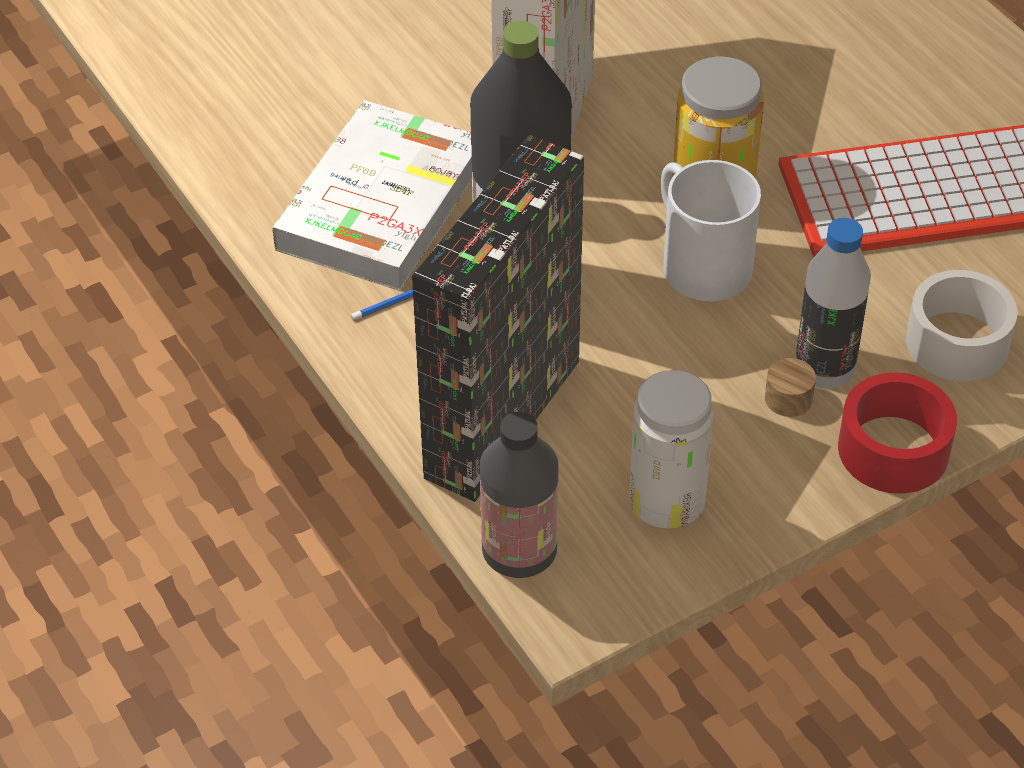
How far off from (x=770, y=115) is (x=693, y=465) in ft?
1.770

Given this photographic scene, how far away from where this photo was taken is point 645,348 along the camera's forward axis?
2.078m

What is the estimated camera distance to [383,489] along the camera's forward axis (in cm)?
286.6

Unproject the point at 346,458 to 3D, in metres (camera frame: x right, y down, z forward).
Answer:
(-0.212, 0.096, 2.899)

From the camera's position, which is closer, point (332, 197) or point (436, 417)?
point (436, 417)

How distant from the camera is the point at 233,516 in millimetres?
2839

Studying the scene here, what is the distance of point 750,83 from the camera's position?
2.096 m

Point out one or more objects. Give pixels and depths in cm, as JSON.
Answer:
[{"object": "jar", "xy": [719, 113], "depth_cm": 207.9}]

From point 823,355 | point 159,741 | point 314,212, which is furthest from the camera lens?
point 159,741

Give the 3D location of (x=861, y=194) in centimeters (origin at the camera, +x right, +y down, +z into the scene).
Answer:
(33.8, -18.3, 218.4)

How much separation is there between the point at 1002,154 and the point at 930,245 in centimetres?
13.6

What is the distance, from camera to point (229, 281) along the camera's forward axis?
3.104 metres

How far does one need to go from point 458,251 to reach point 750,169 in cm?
45.1

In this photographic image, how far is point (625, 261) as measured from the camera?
2150 mm

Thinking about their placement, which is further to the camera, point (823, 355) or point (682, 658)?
point (682, 658)

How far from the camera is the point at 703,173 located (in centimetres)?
210.3

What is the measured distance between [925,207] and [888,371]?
0.202 meters

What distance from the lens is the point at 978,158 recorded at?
2.215 metres
